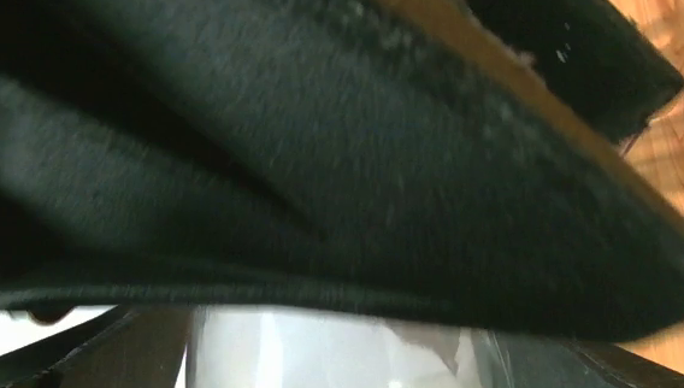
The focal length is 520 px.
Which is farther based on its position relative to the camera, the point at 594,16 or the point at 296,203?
the point at 594,16

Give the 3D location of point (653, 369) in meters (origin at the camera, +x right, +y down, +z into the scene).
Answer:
(0.054, 0.030, 0.087)

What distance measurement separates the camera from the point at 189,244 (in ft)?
0.189

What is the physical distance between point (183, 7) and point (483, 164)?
0.085 ft

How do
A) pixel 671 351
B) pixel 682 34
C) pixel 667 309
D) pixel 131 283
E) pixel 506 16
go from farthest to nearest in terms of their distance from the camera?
1. pixel 671 351
2. pixel 682 34
3. pixel 506 16
4. pixel 131 283
5. pixel 667 309

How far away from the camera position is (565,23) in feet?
0.260

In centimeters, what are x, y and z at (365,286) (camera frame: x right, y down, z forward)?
(0.2, 0.9, 5.1)

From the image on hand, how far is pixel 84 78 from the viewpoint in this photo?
1.90 inches

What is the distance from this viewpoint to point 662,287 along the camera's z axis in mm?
40

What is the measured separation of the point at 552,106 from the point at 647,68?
4.8cm

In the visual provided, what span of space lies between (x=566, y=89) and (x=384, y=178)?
0.052 meters

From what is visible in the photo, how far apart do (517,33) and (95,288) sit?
0.071 metres

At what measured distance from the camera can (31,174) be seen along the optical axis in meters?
0.061

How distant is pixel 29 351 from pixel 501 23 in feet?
0.322

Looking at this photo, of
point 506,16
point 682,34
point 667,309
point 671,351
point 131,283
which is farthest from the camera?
point 671,351

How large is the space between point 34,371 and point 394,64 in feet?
0.251

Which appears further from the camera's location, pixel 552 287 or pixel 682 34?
pixel 682 34

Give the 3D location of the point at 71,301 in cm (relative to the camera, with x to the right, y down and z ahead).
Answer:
(-3.3, 1.3, 6.3)

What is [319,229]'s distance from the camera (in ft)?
0.162

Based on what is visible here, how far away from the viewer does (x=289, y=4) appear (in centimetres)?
3.8

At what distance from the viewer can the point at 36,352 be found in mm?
91

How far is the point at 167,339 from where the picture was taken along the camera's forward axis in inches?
5.02

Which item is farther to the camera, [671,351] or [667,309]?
[671,351]
